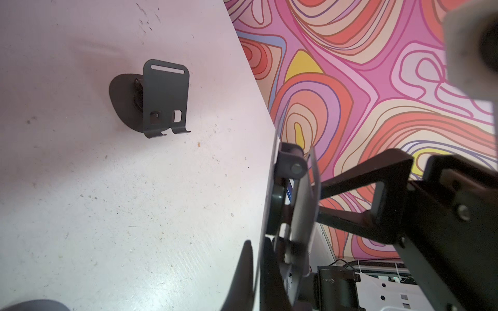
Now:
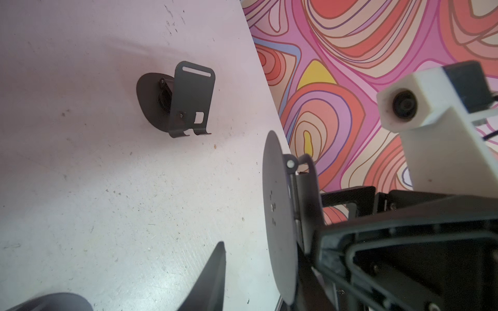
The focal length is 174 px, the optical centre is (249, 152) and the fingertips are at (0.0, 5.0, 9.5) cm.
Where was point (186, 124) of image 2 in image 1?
[163, 123]
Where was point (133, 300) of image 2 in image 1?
[116, 302]
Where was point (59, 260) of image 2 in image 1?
[32, 268]
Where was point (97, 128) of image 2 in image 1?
[68, 133]
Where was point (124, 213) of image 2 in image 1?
[102, 216]
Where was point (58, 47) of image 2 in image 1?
[20, 53]
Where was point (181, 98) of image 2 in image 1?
[153, 97]
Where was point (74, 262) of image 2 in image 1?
[49, 269]
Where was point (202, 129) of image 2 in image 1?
[180, 127]
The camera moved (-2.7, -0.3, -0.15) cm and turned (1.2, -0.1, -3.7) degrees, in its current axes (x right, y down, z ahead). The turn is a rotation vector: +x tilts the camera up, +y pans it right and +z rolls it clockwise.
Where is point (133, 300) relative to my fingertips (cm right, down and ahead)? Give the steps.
In image 1: (116, 302)
Lens distortion: small
Without the rotation = (116, 302) rotated by (-1.2, 0.1, 3.7) degrees = (104, 299)
Parallax in x = 104 - 133 = -29 px
Pixels from centre = 104 - 249 = -145 px
Depth = (focal length * move right - pixels from centre * move ahead) / parallax = (174 * (-2.7) - (-145) * (-0.15)) / (-29) = (-469.8 - 21.75) / (-29) = -491.55 / (-29) = 16.9 cm
Right of the camera ~ -11.3 cm
Down from the camera ~ 13.5 cm
Offset = (right, down, depth) - fingertips = (-11.3, 13.5, 16.9) - (0.0, 5.0, 9.5) = (-11.3, 8.5, 7.4) cm
Between the fingers? no
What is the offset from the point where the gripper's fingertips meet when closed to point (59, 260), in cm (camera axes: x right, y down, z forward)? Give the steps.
In image 1: (32, 268)
Lens distortion: small
Without the rotation = (32, 268) rotated by (-1.2, 0.1, 3.7) degrees = (23, 259)
Parallax in x = 23 - 59 = -36 px
Pixels from centre = 23 - 249 = -226 px
Depth = (focal length * move right - pixels from centre * move ahead) / parallax = (174 * (-2.7) - (-226) * (-0.15)) / (-36) = (-469.8 - 33.9) / (-36) = -503.7 / (-36) = 14.0 cm
Right of the camera ~ -15.4 cm
Down from the camera ~ 8.2 cm
Offset = (right, down, depth) - fingertips = (-15.4, 8.2, 14.0) - (0.0, 5.0, 9.5) = (-15.4, 3.2, 4.5) cm
Between the fingers? no
